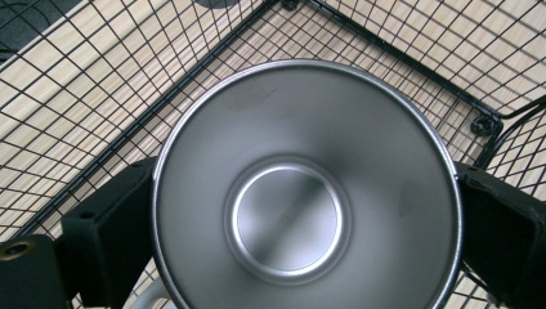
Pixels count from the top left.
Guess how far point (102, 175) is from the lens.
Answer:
Approx. 0.197 m.
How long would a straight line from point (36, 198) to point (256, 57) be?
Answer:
Approx. 0.188 m.
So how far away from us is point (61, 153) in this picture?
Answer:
Approx. 0.201 m.
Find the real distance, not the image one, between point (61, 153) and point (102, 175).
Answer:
Approx. 0.037 m.
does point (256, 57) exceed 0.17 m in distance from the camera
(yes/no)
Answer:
Yes.
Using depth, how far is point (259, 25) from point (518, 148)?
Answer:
Approx. 0.218 m.
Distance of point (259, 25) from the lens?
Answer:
Approx. 0.235 m.
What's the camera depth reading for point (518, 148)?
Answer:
Approx. 0.200 m.
